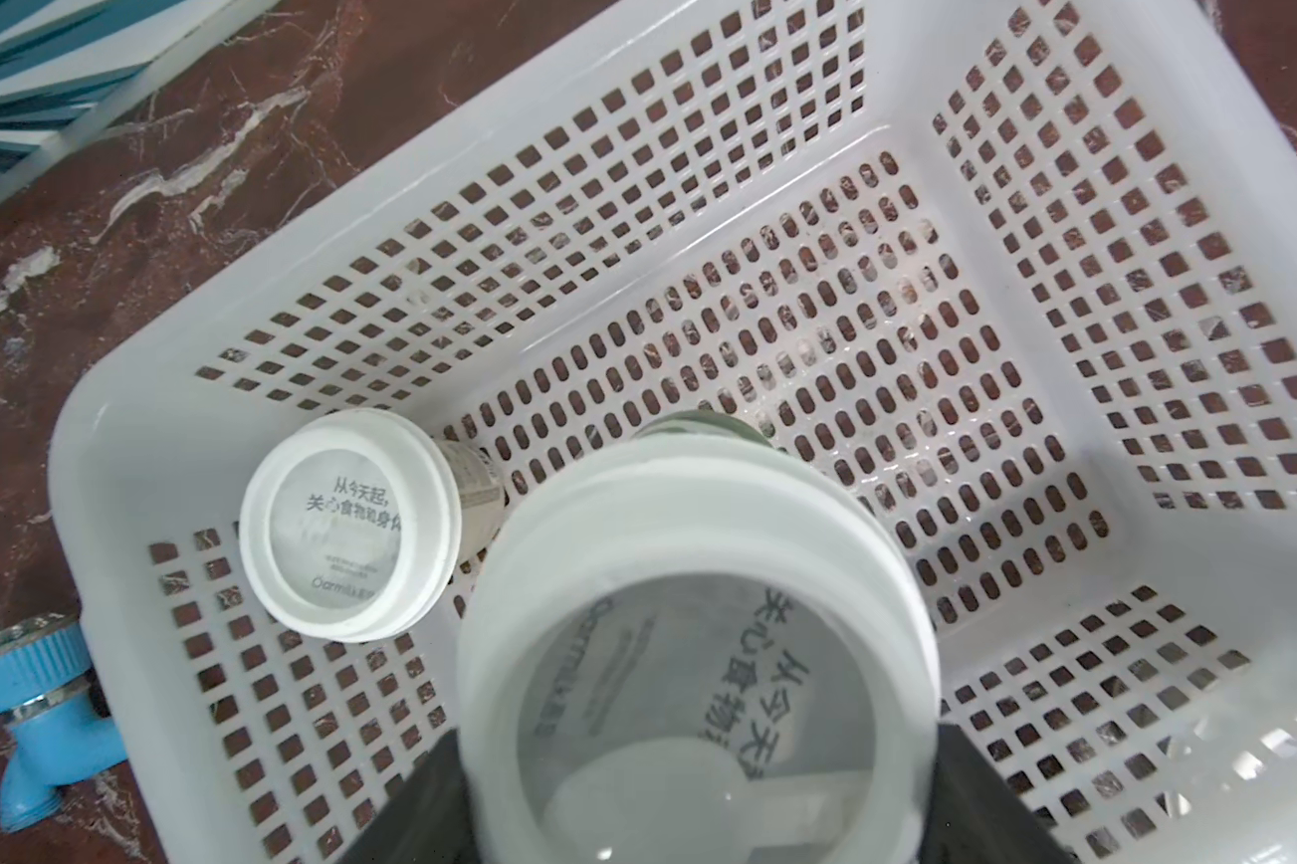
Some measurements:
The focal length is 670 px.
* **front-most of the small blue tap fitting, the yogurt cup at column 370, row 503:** yogurt cup
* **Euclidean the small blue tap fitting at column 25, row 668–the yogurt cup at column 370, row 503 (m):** 0.207
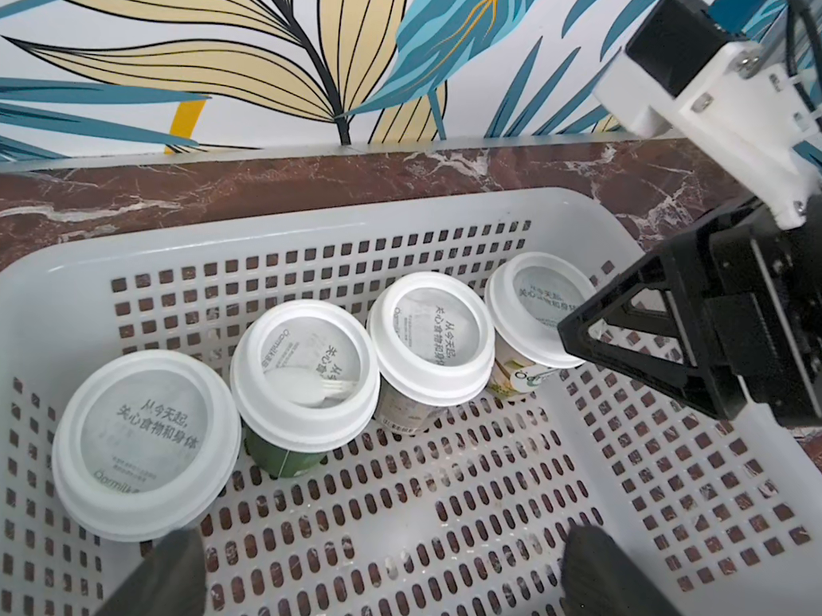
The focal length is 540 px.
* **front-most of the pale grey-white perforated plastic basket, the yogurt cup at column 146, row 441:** yogurt cup
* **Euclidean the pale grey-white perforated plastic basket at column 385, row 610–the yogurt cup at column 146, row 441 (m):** 0.146
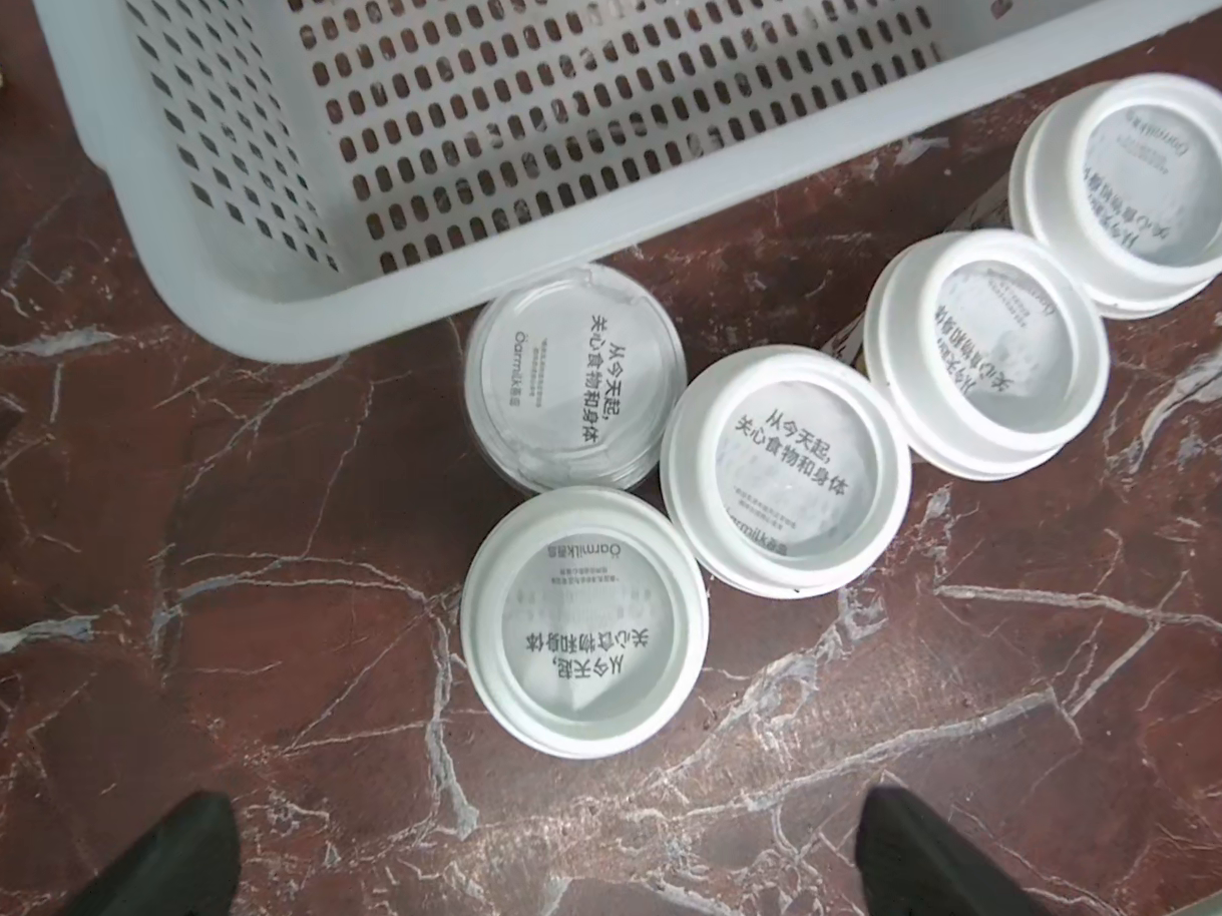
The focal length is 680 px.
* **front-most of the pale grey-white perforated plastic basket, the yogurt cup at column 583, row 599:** yogurt cup
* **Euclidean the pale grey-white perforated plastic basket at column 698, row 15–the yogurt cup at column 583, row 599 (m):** 0.233
